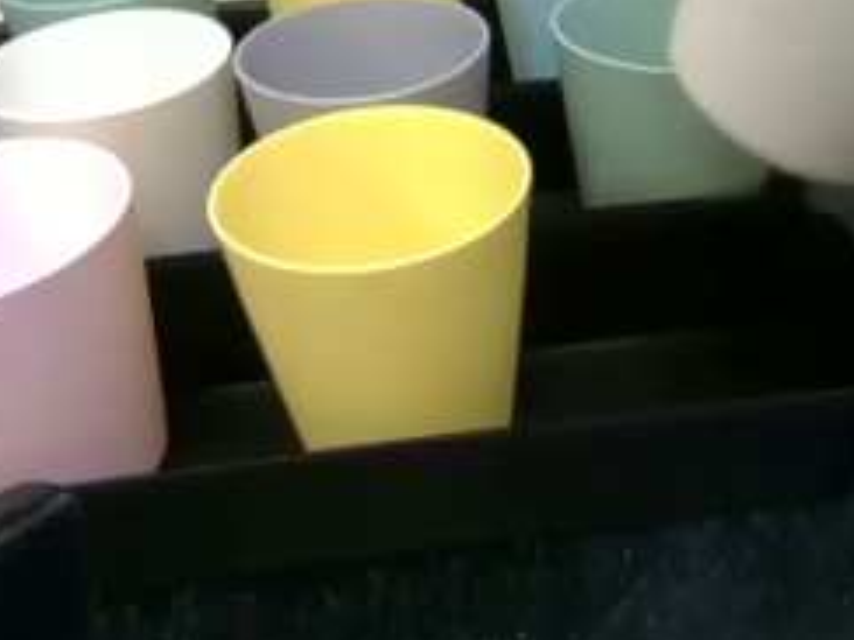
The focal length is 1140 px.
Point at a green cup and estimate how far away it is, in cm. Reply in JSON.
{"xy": [656, 155], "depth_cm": 33.4}
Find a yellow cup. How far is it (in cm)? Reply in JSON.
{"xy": [369, 204], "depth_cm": 30.2}
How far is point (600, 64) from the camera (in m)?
0.32
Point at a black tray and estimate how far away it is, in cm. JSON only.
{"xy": [719, 344], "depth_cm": 34.1}
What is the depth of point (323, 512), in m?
0.27
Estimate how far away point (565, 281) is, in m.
0.33
